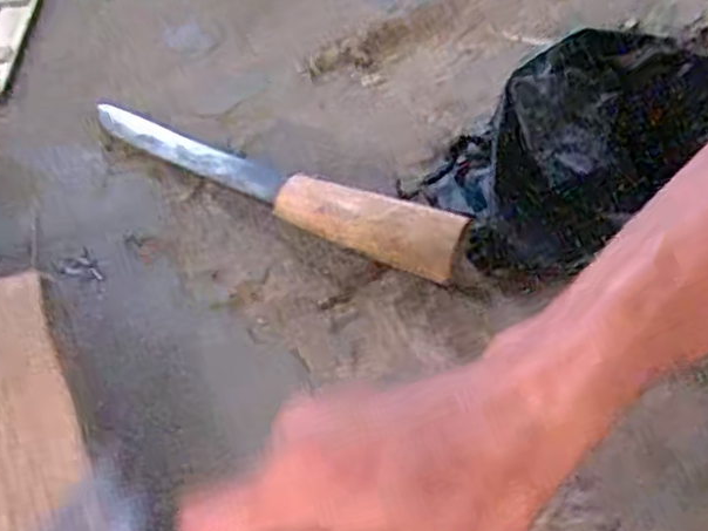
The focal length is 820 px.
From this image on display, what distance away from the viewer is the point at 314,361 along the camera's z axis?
1.598 feet

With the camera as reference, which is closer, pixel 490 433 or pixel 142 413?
pixel 490 433

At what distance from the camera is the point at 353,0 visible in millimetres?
1024

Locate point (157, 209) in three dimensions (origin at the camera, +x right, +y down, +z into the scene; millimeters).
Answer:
(-135, -38, 558)

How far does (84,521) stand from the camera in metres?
0.356

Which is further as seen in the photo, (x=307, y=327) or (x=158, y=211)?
(x=158, y=211)

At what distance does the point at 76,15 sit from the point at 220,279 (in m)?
0.362

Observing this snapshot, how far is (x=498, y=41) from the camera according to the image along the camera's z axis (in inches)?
29.30

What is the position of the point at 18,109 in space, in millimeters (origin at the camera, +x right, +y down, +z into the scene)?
(-268, -124, 649)

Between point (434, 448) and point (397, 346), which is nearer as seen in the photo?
point (434, 448)

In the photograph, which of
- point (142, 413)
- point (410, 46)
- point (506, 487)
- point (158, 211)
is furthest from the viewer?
point (410, 46)

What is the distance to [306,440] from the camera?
0.830ft

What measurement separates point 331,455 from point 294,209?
30.7 cm

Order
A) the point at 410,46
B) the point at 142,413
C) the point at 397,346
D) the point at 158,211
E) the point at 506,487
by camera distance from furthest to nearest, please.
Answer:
the point at 410,46
the point at 158,211
the point at 397,346
the point at 142,413
the point at 506,487

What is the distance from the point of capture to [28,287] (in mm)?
448

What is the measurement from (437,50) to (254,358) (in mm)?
377

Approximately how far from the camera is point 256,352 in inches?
19.12

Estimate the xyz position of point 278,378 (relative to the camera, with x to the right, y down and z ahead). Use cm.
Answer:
(-4.4, 6.6, 47.6)

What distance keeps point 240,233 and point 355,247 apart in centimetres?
8.3

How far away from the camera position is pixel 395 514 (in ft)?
0.792

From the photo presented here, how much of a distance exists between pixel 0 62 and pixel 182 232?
0.274 m

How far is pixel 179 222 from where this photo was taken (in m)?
0.555

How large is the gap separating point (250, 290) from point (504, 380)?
27.9 centimetres
